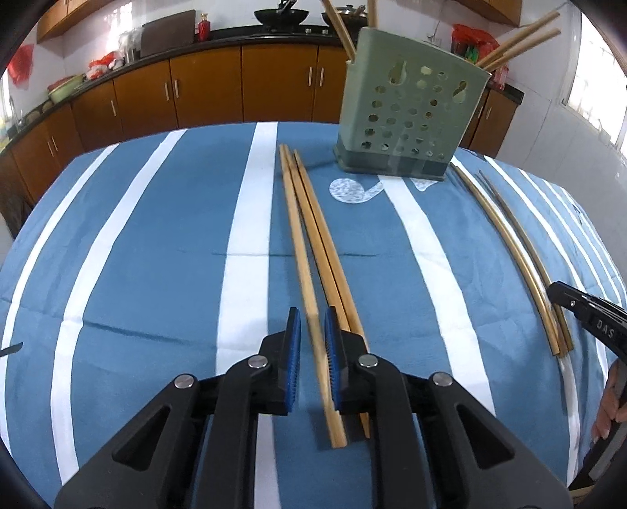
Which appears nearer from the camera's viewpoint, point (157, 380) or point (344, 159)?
point (157, 380)

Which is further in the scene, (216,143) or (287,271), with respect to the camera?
(216,143)

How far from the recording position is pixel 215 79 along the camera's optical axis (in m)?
0.913

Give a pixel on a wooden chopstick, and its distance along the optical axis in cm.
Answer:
(298, 242), 15.9 cm

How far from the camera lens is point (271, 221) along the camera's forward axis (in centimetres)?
17.6

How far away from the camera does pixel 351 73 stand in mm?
170

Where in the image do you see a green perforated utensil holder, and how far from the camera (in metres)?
(412,105), 0.173 metres

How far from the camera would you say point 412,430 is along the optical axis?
0.046 m

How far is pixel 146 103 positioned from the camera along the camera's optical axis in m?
0.891

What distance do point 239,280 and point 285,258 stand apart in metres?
0.033

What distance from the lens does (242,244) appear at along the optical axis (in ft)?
0.525

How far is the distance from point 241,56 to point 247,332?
1279 millimetres

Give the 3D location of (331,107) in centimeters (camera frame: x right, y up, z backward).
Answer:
(10.5, 80.7, -115.2)

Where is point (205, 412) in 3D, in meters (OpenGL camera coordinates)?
(-0.035, -0.052, -0.061)

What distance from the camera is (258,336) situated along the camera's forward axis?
122mm

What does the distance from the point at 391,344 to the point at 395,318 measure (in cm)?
1.8

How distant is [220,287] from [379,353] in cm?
10.0

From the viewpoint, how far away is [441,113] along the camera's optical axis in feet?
0.584

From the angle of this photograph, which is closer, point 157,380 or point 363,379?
point 363,379
